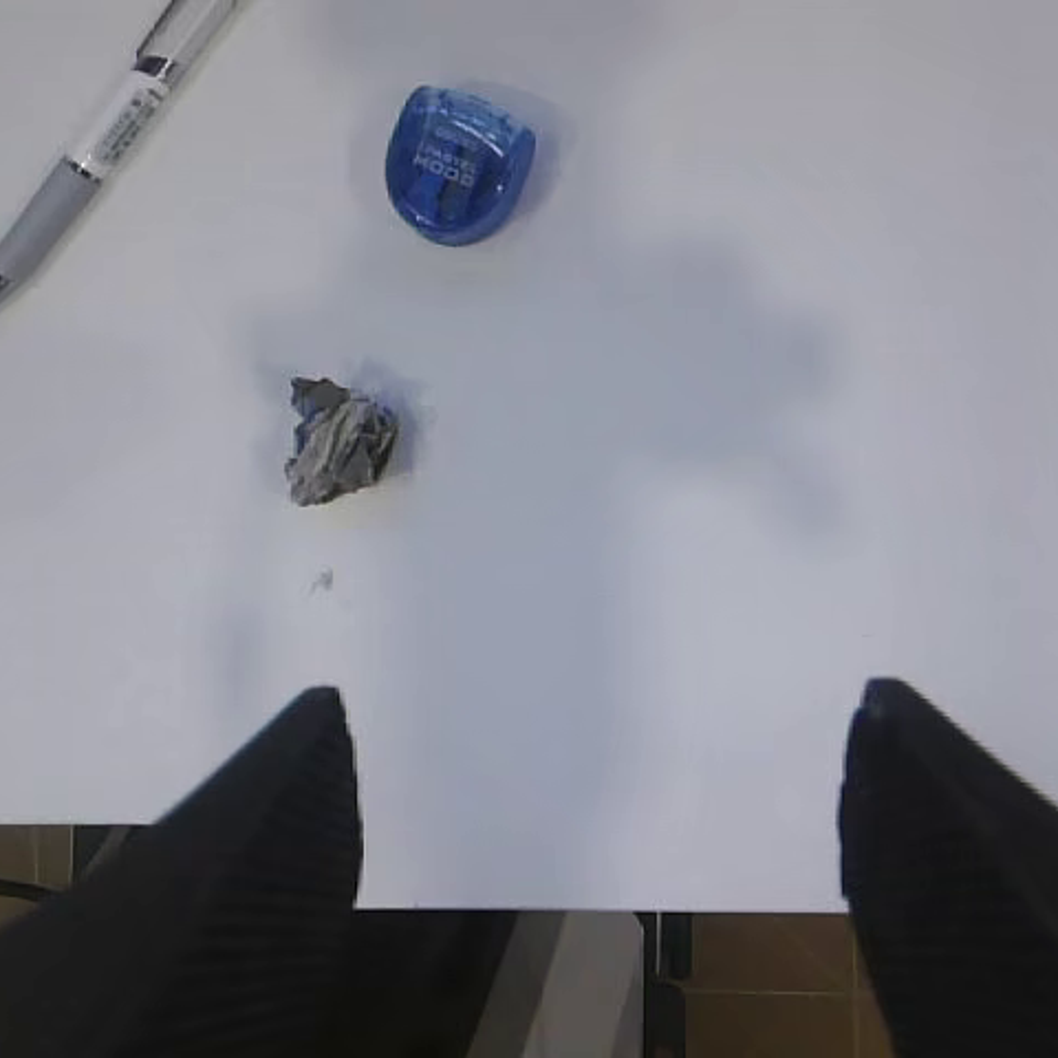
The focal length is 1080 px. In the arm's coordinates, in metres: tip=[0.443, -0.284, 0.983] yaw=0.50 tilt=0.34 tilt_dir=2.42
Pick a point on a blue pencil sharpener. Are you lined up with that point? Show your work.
Blue pencil sharpener: at (457, 155)
Where the gripper would land: (657, 506)
Error right in the image: about -0.054 m
Error up in the image: about 0.097 m
Image right, in the arm's axes = (cos(yaw), sin(yaw)) = (cos(0.50), sin(0.50)) = (0.878, 0.479)
Image up, in the arm's axes = (-sin(yaw), cos(yaw)) = (-0.479, 0.878)
Move = error right * image right + error up * image up = -0.054 * (0.878, 0.479) + 0.097 * (-0.479, 0.878) = (-0.094, 0.059) m
Goal = tip + move = (0.443, -0.284) + (-0.094, 0.059) = (0.349, -0.225) m
Distance to move = sqrt((-0.094)^2 + 0.059^2) = 0.111 m
Lined up (within 0.02 m)? 0.111 >= 0.02, so no
